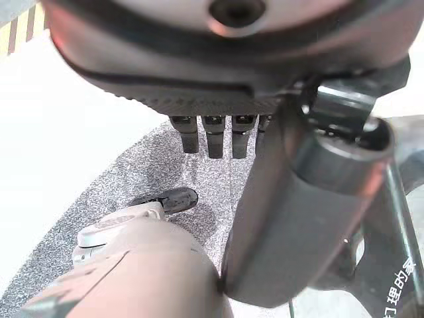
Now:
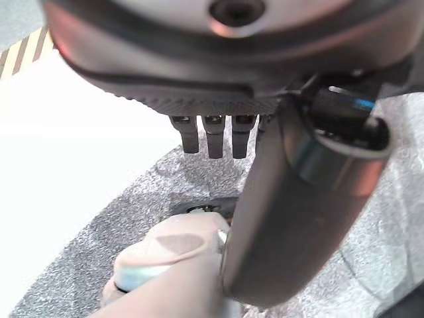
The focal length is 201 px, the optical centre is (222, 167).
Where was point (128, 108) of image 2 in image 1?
[78, 119]
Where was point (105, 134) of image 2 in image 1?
[58, 144]
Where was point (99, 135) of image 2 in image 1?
[53, 145]
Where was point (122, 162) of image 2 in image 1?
[78, 168]
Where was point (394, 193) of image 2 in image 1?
hidden
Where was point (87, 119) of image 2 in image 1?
[38, 131]
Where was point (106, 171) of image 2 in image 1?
[65, 177]
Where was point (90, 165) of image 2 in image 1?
[48, 173]
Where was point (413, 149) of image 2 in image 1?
hidden
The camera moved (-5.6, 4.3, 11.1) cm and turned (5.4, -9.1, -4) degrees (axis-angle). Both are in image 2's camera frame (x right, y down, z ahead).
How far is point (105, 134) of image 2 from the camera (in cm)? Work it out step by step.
Same point in image 1: (58, 144)
Lens distortion: small
Corrected for the turn = (58, 144) rotated by (-5.4, 9.1, 4) degrees = (108, 155)
Disparity in y = 155 − 134 = 21 px
Pixels from centre = 155 − 167 = -12 px
Depth = (focal length × move down − pixels from centre × move ahead) ÷ disparity = (201 × 4.3 − (-12) × 11.1) ÷ 21 = (864.3 − (-133.2)) ÷ 21 = 997.5 ÷ 21 = 47.5 cm
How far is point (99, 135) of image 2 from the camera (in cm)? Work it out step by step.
Same point in image 1: (53, 145)
Lens distortion: small
Corrected for the turn = (53, 145) rotated by (-5.4, 9.1, 4) degrees = (103, 156)
Disparity in y = 156 − 135 = 21 px
Pixels from centre = 156 − 167 = -11 px
Depth = (focal length × move down − pixels from centre × move ahead) ÷ disparity = (201 × 4.3 − (-11) × 11.1) ÷ 21 = (864.3 − (-122.1)) ÷ 21 = 986.4 ÷ 21 = 47.0 cm
